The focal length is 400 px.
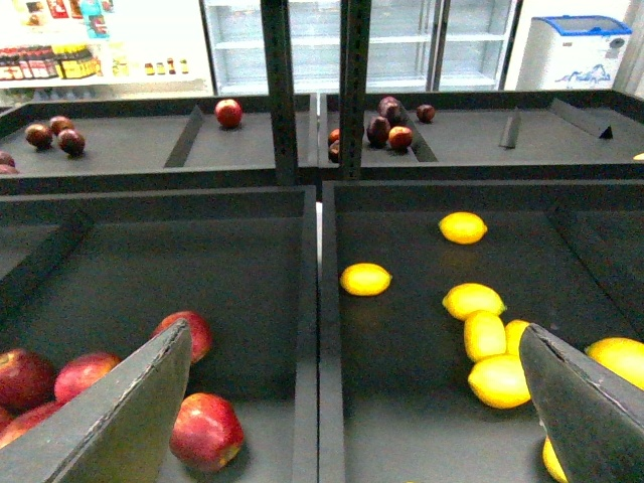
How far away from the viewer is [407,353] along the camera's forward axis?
0.591 m

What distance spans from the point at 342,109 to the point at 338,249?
0.310 m

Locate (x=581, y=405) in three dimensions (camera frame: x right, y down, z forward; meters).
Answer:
(0.052, 0.032, 0.080)

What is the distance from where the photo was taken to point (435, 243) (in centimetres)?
83.7

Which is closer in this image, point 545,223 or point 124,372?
point 124,372

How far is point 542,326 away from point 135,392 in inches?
27.05

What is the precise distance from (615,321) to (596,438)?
28.04 inches

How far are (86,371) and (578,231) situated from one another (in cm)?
89.6

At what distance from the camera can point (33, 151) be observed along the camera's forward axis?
4.283 feet

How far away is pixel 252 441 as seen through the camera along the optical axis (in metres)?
0.475

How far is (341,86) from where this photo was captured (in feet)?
2.818

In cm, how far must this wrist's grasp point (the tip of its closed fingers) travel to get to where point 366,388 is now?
47.4

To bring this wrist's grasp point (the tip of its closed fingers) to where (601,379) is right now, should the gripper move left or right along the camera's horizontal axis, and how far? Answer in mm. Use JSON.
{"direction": "right", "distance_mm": 47}

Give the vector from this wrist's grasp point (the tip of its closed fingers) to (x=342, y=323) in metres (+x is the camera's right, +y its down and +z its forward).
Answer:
(0.025, 0.100, 0.540)

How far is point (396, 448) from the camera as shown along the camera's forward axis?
473 millimetres

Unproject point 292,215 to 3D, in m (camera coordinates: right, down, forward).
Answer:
(-0.069, -0.071, 0.934)

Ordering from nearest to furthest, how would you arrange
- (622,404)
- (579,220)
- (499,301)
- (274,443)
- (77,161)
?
(622,404) < (274,443) < (499,301) < (579,220) < (77,161)

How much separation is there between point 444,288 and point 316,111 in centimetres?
99.6

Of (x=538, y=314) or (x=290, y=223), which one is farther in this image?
(x=290, y=223)

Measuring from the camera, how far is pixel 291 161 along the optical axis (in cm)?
92.8

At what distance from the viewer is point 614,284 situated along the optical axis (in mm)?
693

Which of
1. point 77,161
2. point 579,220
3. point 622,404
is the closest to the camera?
point 622,404

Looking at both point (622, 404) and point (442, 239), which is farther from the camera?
point (442, 239)

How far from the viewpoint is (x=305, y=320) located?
1.866 feet

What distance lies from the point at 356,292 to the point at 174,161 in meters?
0.751

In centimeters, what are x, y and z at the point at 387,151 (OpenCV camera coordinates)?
(20.4, -29.5, 124.3)

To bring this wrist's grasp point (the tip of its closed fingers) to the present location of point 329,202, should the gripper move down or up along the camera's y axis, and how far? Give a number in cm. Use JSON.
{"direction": "up", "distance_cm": 11.5}
